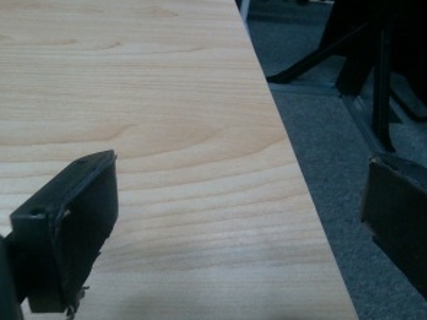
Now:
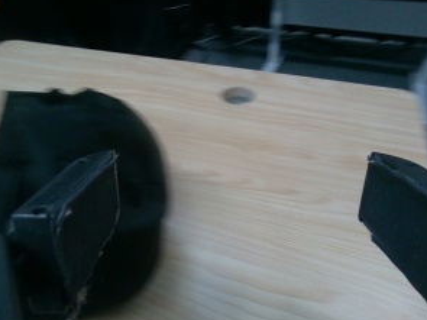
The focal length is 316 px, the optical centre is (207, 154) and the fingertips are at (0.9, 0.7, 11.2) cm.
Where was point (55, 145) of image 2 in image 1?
out of view
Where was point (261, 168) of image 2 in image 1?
[26, 25]
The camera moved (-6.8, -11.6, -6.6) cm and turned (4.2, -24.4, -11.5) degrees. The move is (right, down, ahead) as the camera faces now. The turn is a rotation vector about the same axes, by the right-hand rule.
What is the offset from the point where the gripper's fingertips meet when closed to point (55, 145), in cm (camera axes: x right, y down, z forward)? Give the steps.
Same point in image 1: out of view, so can't triangulate
Estimated depth: about 19.0 cm
Right of the camera = (x - centre x) * depth / focal length = (55 - 207) * 19.0 / 316 = -9.1 cm
Down from the camera = (y - centre y) * depth / focal length = (145 - 154) * 19.0 / 316 = -0.5 cm
Offset = (right, down, depth) - fingertips = (-9.1, -0.5, 19.0) - (0.9, 0.7, 11.2) = (-10.0, -1.2, 7.8) cm
Would the fingertips close on that exact spot? no
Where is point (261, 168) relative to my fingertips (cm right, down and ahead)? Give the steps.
Same point in image 1: (26, 25)
Lens distortion: small
Corrected for the turn = (26, 25) rotated by (-4.2, 24.4, 11.5) degrees = (201, 48)
Shift in y = 48 - 168 = -120 px
Pixels from centre = 48 - 154 = -106 px
Depth = (focal length * move down - pixels from centre * move ahead) / shift = (316 * (-11.6) - (-106) * (-6.6)) / (-120) = (-3665.6 - 699.6) / (-120) = -4365.2 / (-120) = 36.4 cm
Right of the camera = (x - centre x) * depth / focal length = (261 - 207) * 36.4 / 316 = 6.2 cm
Down from the camera = (y - centre y) * depth / focal length = (168 - 154) * 36.4 / 316 = 1.6 cm
Offset = (right, down, depth) - fingertips = (6.2, 1.6, 36.4) - (0.9, 0.7, 11.2) = (5.3, 0.9, 25.2) cm
Would the fingertips close on that exact spot? no
